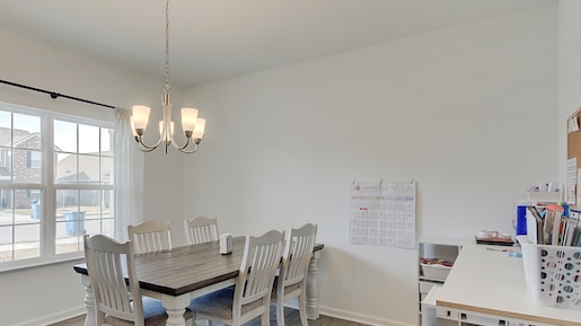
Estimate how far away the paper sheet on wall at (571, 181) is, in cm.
208.2
